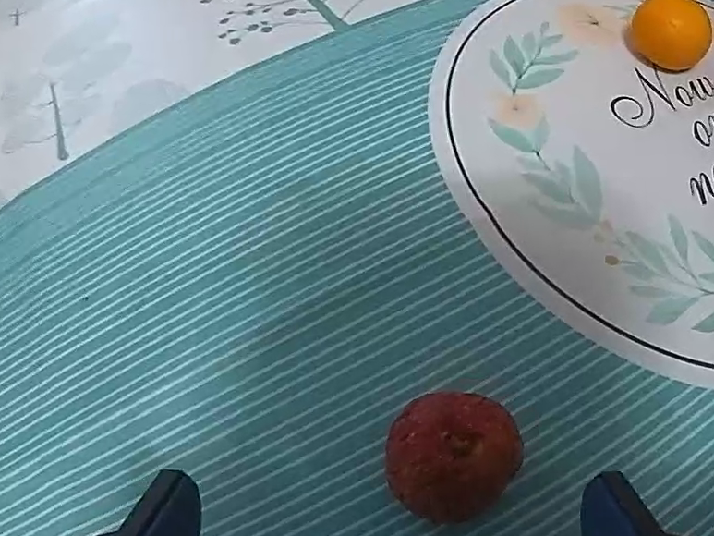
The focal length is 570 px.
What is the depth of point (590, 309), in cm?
16.0
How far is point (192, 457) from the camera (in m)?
0.15
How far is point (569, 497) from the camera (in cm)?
14.0
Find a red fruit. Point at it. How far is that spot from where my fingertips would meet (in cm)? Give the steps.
Where the fingertips would meet: pixel (382, 477), depth ≈ 13.1 cm
Red fruit: pixel (454, 456), depth ≈ 12.3 cm
Ahead = object depth - fingertip depth = 12.3 - 13.1 = -0.8 cm
Right of the fingertips ≈ 1.6 cm
Down from the fingertips ≈ -0.7 cm
Straight-line distance = √(ahead² + right² + down²) = √((-0.8)² + 1.6² + (-0.7)²) = 1.9 cm
